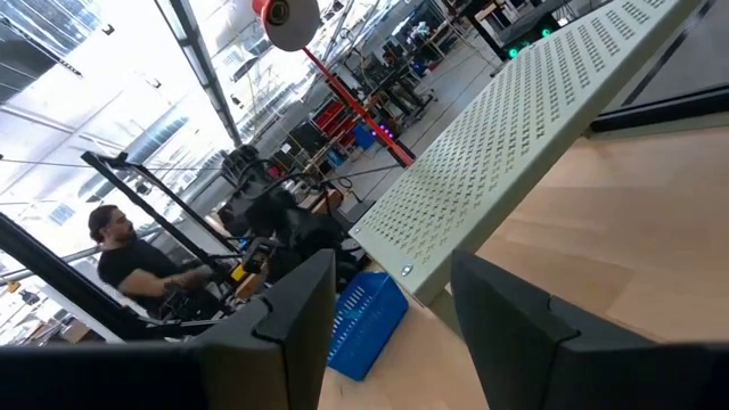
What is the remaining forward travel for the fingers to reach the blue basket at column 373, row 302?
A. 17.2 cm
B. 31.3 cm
B.
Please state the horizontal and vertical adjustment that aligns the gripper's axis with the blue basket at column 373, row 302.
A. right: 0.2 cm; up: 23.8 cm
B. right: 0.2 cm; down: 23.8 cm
B.
